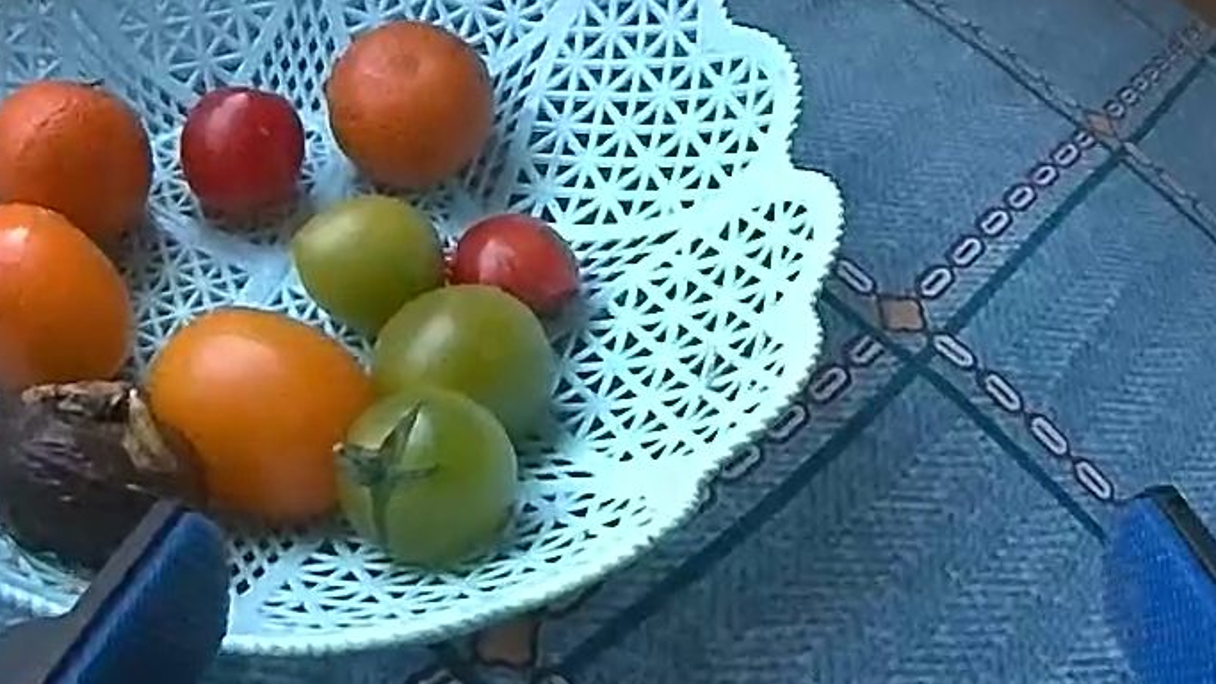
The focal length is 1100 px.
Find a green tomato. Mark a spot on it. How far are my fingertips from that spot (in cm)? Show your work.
Where the fingertips would meet: pixel (672, 497), depth ≈ 12.9 cm
Green tomato: pixel (422, 460), depth ≈ 16.4 cm
Forward = object depth - fingertip depth = 16.4 - 12.9 = 3.5 cm
Right of the fingertips ≈ -3.8 cm
Down from the fingertips ≈ 0.5 cm
Straight-line distance = √(forward² + right² + down²) = √(3.5² + (-3.8)² + 0.5²) = 5.2 cm
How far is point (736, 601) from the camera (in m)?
0.205
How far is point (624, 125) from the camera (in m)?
0.261
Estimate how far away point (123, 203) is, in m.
0.210
